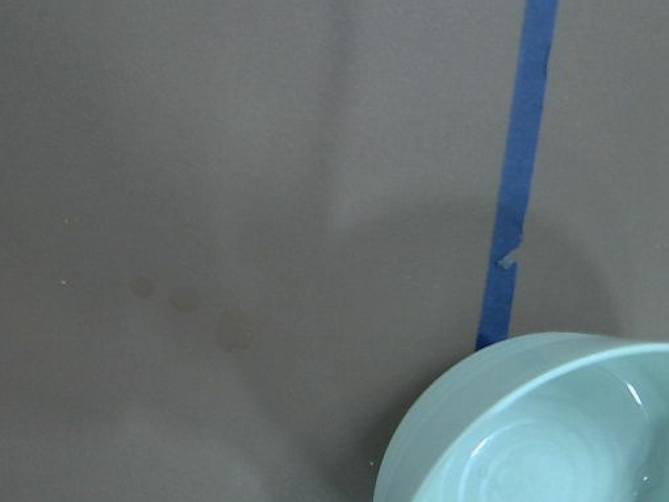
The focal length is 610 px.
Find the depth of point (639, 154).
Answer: Approximately 18.3 cm
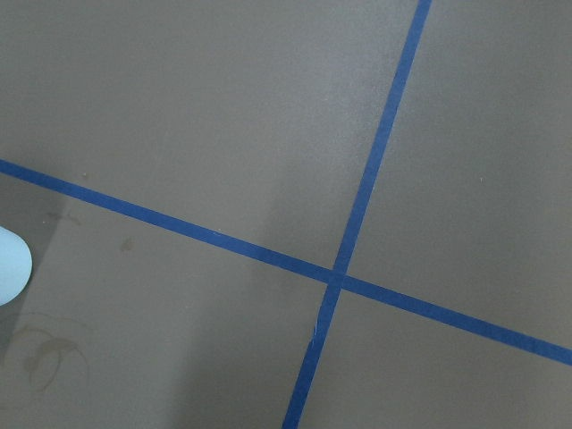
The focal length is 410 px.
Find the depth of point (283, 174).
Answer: Approximately 31.0 cm
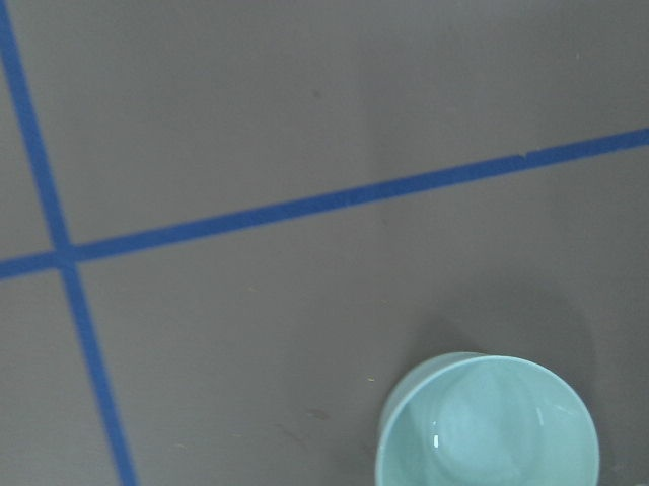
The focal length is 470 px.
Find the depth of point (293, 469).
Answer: Approximately 28.4 cm
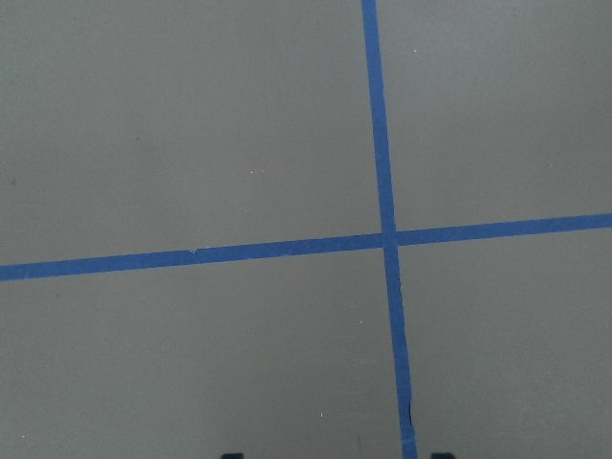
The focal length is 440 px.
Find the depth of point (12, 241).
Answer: Approximately 29.4 cm
